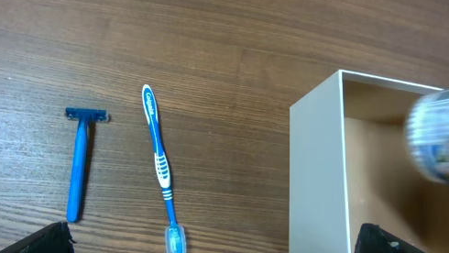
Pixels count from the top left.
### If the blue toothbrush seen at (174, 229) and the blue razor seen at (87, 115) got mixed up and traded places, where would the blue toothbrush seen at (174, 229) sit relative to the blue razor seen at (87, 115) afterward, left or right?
left

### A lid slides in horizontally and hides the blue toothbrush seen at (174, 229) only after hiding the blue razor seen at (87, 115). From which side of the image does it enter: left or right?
left

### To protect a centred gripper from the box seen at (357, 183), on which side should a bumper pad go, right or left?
right

